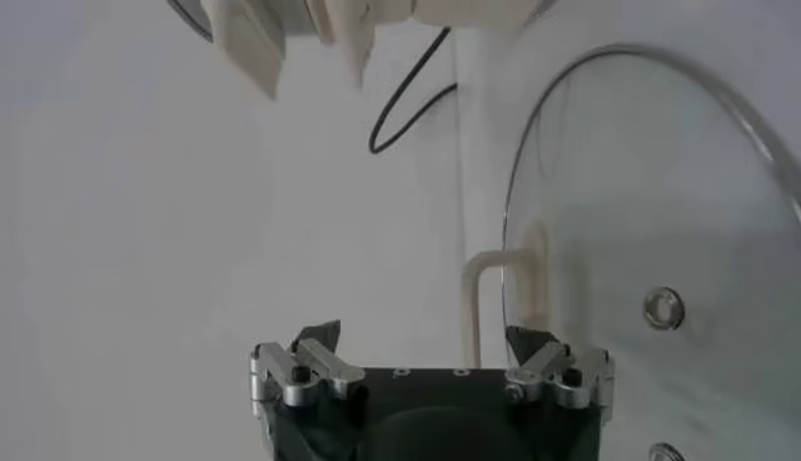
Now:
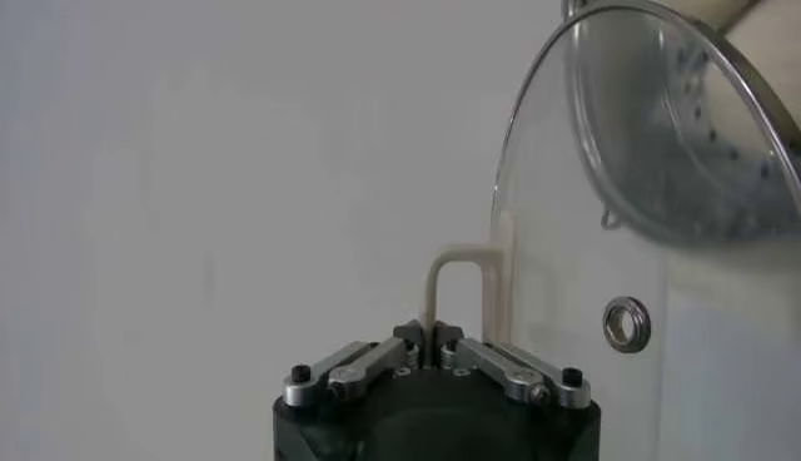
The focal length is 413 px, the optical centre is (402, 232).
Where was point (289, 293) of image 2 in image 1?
[88, 234]
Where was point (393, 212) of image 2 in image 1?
[187, 148]
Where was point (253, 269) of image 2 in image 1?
[51, 211]
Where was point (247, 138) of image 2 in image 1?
[43, 81]
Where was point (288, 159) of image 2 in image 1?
[84, 101]
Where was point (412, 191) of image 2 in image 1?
[204, 127]
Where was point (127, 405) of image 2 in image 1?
out of view
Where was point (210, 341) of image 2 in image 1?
[5, 289]
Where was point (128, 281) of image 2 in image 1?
out of view
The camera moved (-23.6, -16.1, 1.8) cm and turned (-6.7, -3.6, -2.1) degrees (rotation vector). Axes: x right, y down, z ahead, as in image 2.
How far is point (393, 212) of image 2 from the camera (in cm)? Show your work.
In image 1: (187, 148)
Lens distortion: small
Without the rotation = (187, 148) rotated by (6.7, 3.6, 2.1) degrees = (217, 92)
Shift in x = 217 - 393 = -176 px
Pixels from centre = 217 - 402 = -185 px
Depth = (focal length · move right - pixels from centre · move ahead) / shift = (413 · (-23.6) - (-185) · 1.8) / (-176) = (-9746.8 - (-333)) / (-176) = -9413.8 / (-176) = 53.5 cm
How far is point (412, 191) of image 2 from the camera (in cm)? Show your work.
In image 1: (204, 127)
Lens distortion: small
Without the rotation = (204, 127) rotated by (6.7, 3.6, 2.1) degrees = (233, 71)
Shift in x = 233 - 412 = -179 px
Pixels from centre = 233 - 402 = -169 px
Depth = (focal length · move right - pixels from centre · move ahead) / shift = (413 · (-23.6) - (-169) · 1.8) / (-179) = (-9746.8 - (-304.2)) / (-179) = -9442.6 / (-179) = 52.8 cm
